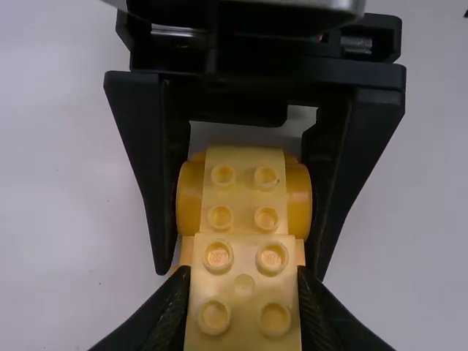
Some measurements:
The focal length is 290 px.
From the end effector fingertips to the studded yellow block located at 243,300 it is 1 centimeter.
